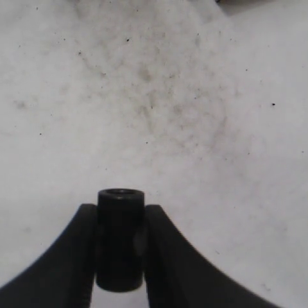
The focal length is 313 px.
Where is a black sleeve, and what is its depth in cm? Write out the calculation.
Location: (120, 241)
Edge pixels: (120, 292), (122, 189)
Apparent size = √((122 - 120)² + (292 - 189)²) = 103 px
Actual size ≈ 3.4 cm
Distance from the camera = focal length × actual size / apparent size = 313 × 3.4 / 103 = 10.3 cm
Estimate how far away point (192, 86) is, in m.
0.349
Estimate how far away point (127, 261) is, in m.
0.107
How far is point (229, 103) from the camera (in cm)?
35.4
